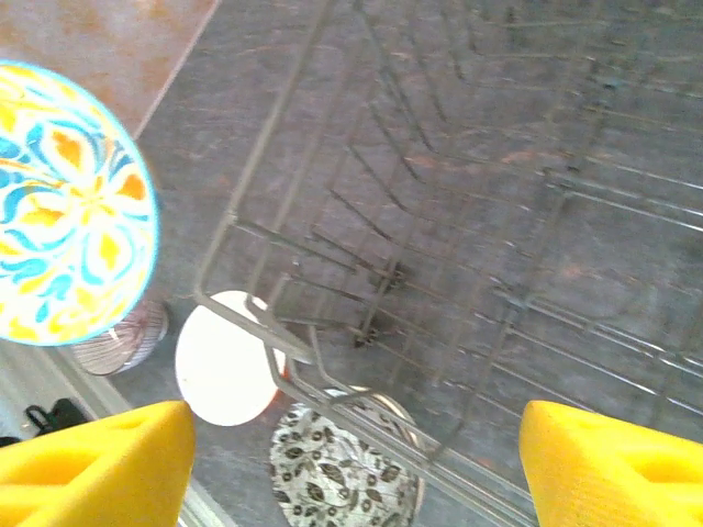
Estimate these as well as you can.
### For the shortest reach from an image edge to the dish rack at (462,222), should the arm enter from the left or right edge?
Right

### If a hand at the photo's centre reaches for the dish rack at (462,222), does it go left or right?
Right

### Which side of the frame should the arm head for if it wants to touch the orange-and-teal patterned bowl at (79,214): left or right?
Left

